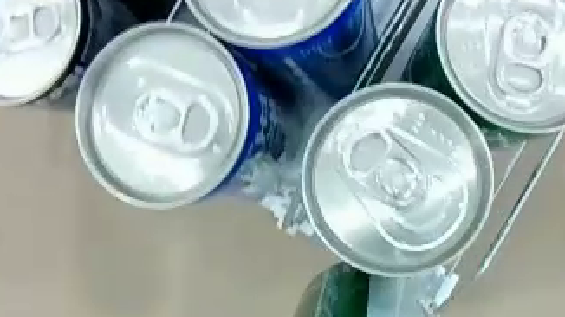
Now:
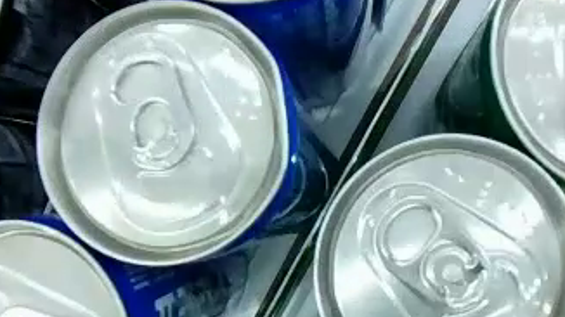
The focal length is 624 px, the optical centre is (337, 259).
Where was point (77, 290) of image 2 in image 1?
[204, 72]
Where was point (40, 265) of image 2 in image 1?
[176, 53]
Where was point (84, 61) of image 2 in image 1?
out of view
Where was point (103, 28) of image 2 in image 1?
out of view
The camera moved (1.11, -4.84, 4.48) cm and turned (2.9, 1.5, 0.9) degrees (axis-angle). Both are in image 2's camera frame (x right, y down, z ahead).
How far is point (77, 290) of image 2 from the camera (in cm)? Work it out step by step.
Match in image 1: (204, 72)
Lens distortion: too large to triangulate
Depth by eye ≈ 11.7 cm
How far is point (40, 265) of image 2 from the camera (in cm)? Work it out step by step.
Match in image 1: (176, 53)
Lens distortion: too large to triangulate
Depth by eye ≈ 11.7 cm
